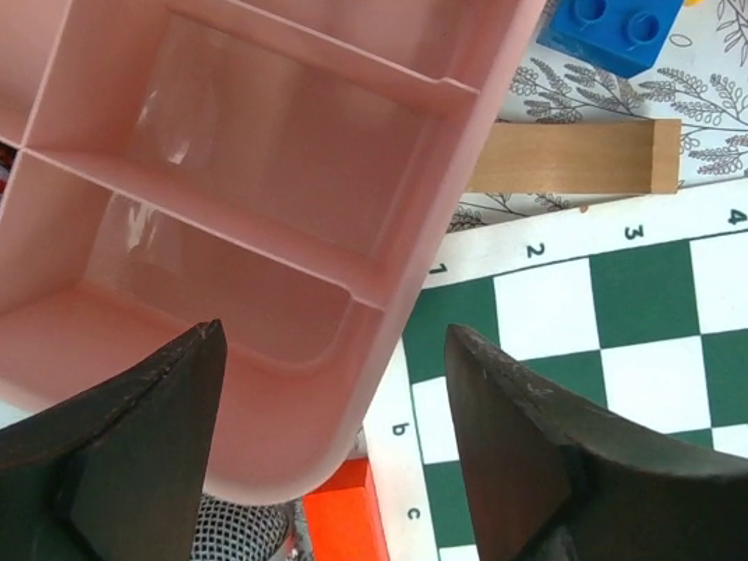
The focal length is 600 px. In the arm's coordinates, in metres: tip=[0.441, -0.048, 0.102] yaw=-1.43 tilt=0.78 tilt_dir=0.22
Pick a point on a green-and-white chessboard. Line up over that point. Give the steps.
Green-and-white chessboard: pixel (715, 304)
Going straight down, the gripper lands at: (348, 290)
Error right in the picture ≈ 0.137 m
Error up in the picture ≈ -0.004 m
Picture right, in the arm's axes = (cos(yaw), sin(yaw)) = (cos(-1.43), sin(-1.43)) = (0.140, -0.990)
Picture up, in the arm's axes = (-sin(yaw), cos(yaw)) = (0.990, 0.140)
Move = error right · picture right + error up · picture up = 0.137 · (0.140, -0.990) + (-0.004) · (0.990, 0.140) = (0.015, -0.136) m
Goal = tip + move = (0.441, -0.048) + (0.015, -0.136) = (0.456, -0.184) m
Distance to move = √(0.015² + (-0.136)²) = 0.137 m
Already lined up (within 0.02 m)? 0.137 ≥ 0.02, so no
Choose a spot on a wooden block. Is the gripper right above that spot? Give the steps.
Wooden block: pixel (616, 158)
Going straight down, the gripper lands at: (348, 290)
Error right in the picture ≈ 0.093 m
Error up in the picture ≈ 0.048 m
Picture right, in the arm's axes = (cos(yaw), sin(yaw)) = (cos(-1.43), sin(-1.43)) = (0.140, -0.990)
Picture up, in the arm's axes = (-sin(yaw), cos(yaw)) = (0.990, 0.140)
Move = error right · picture right + error up · picture up = 0.093 · (0.140, -0.990) + 0.048 · (0.990, 0.140) = (0.061, -0.085) m
Goal = tip + move = (0.441, -0.048) + (0.061, -0.085) = (0.502, -0.133) m
Distance to move = √(0.061² + (-0.085)²) = 0.105 m
Lined up (within 0.02 m)? 0.105 ≥ 0.02, so no
